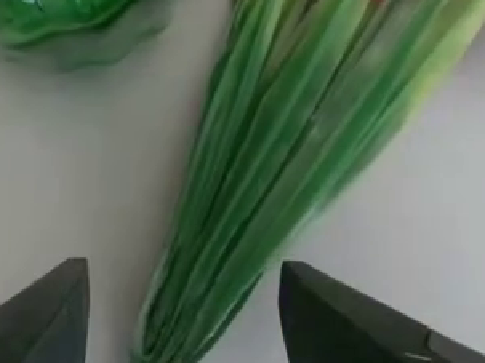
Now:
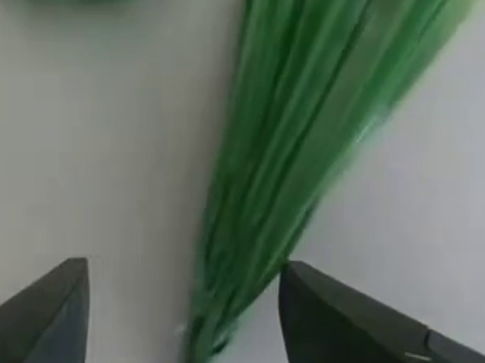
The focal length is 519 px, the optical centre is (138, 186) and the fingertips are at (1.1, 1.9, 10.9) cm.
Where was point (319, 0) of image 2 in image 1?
[273, 102]
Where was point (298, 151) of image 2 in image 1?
[241, 234]
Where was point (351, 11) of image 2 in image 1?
[299, 118]
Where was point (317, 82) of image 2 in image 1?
[264, 175]
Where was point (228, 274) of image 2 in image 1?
[168, 340]
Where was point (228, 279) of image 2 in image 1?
[167, 345]
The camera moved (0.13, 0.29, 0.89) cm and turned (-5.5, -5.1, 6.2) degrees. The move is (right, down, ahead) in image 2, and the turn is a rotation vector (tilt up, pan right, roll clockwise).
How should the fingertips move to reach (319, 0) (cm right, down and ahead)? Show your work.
Match in image 1: (273, 102)
Lens distortion: small
With the camera's turn undone = (273, 102) rotated by (5.5, 5.1, -6.2) degrees = (314, 29)
Shift in y = 29 - 0 = 29 px
Pixels from centre = 29 - 186 = -157 px
Depth = (focal length × move down - pixels from centre × move ahead) / shift = (519 × 0.29 - (-157) × 0.89) / 29 = (150.51 - (-139.73)) / 29 = 290.24 / 29 = 10.0 cm
Right of the camera = (x - centre x) × depth / focal length = (319 - 138) × 10.0 / 519 = 3.5 cm
Down from the camera = (y - centre y) × depth / focal length = (0 - 186) × 10.0 / 519 = -3.6 cm
From the fingertips = (right, down, depth) - fingertips = (3.5, -3.6, 10.0) - (1.1, 1.9, 10.9) = (2.4, -5.5, -0.9) cm
Would the fingertips close on that exact spot? no
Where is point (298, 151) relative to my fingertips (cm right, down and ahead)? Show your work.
Match in image 1: (241, 234)
Lens distortion: small, but the parallax is too slight for a reliable depth
Depth by eye ≈ 10.4 cm
Right of the camera = (x - centre x) × depth / focal length = (298 - 138) × 10.4 / 519 = 3.2 cm
Down from the camera = (y - centre y) × depth / focal length = (151 - 186) × 10.4 / 519 = -0.7 cm
From the fingertips = (right, down, depth) - fingertips = (3.2, -0.7, 10.4) - (1.1, 1.9, 10.9) = (2.1, -2.6, -0.5) cm
Would the fingertips close on that exact spot? no
